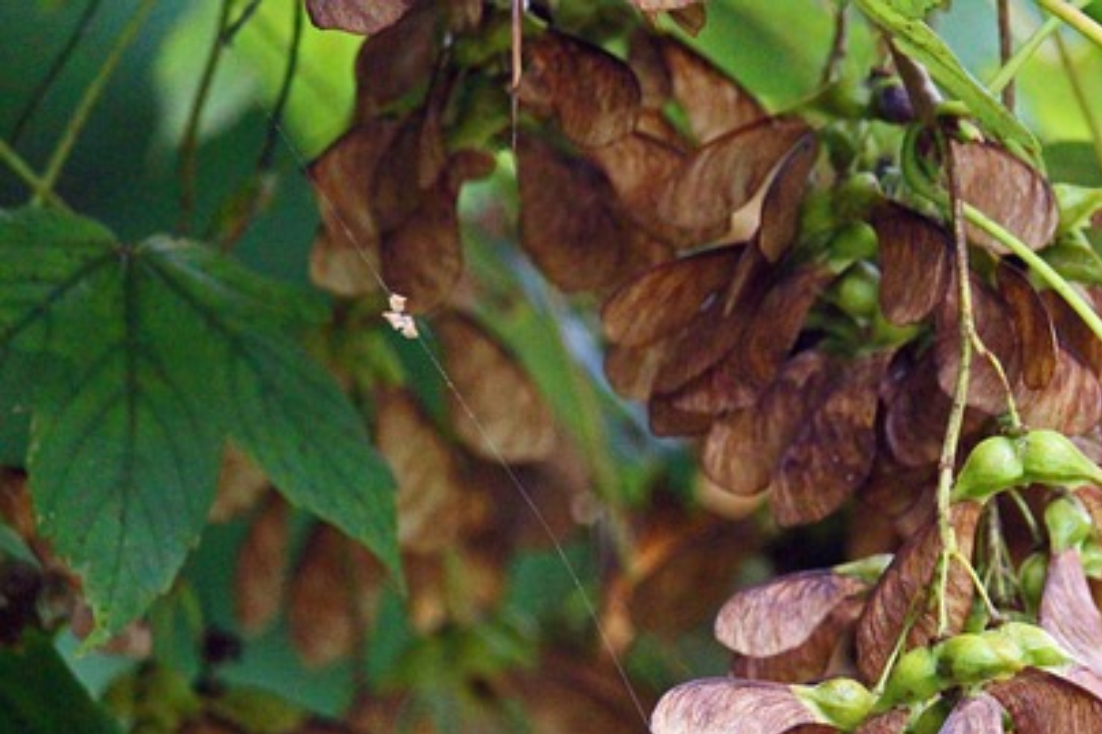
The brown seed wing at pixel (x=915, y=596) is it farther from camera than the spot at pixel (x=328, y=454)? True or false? False.
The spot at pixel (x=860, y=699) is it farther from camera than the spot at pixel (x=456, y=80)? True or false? False.
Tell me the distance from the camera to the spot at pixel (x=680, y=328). Approximately 45.9cm.
